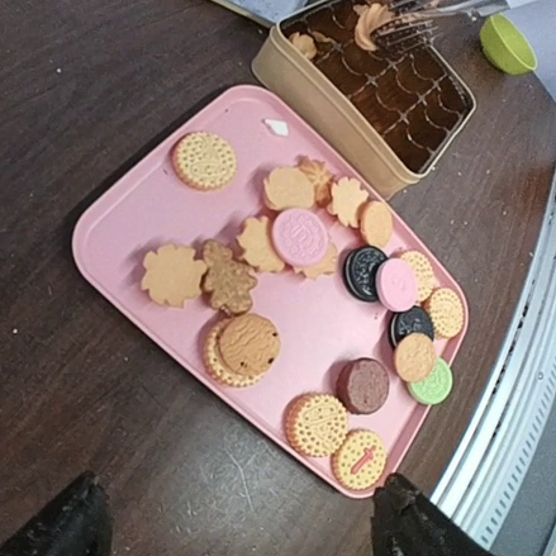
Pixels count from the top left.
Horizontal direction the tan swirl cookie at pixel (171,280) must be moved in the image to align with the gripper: right.
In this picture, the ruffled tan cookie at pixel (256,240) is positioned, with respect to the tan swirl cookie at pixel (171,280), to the right.
